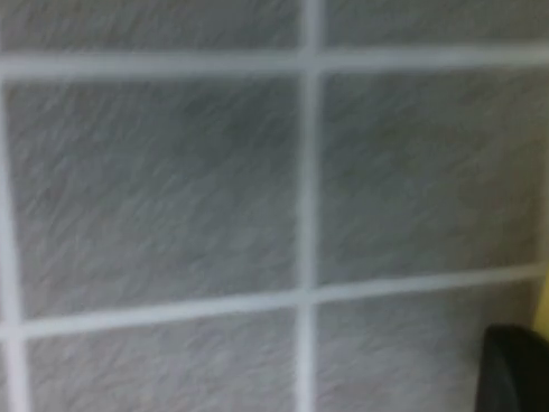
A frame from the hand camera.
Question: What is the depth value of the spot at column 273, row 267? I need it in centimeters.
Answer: ~12.4 centimeters

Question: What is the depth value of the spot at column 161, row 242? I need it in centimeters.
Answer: ~11.8 centimeters

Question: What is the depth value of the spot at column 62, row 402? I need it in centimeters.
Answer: ~12.0 centimeters

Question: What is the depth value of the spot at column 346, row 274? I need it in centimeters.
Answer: ~12.8 centimeters

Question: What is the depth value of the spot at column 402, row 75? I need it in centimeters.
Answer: ~12.2 centimeters

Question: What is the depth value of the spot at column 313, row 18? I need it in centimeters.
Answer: ~11.7 centimeters

